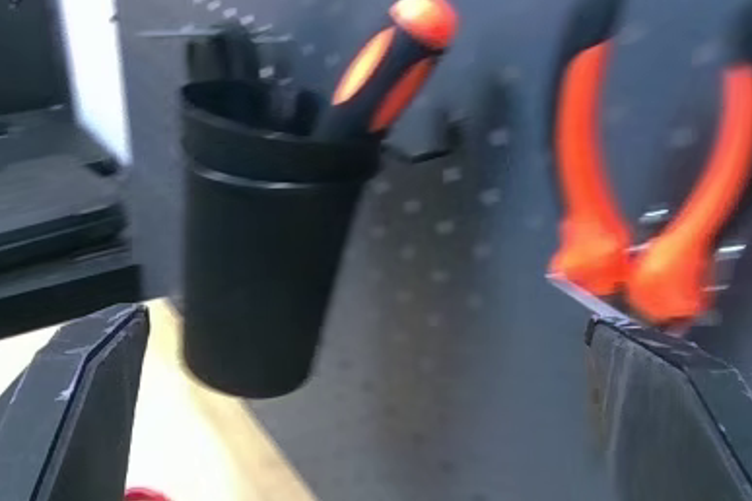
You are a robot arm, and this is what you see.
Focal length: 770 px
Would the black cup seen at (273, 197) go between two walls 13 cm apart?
Yes
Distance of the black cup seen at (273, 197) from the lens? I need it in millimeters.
279 mm
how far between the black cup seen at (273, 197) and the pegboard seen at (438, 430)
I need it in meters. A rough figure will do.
0.16 m
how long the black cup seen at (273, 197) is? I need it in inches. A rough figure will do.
5 in
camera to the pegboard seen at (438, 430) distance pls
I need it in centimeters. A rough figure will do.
38 cm
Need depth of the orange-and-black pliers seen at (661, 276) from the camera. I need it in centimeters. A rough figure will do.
21 cm
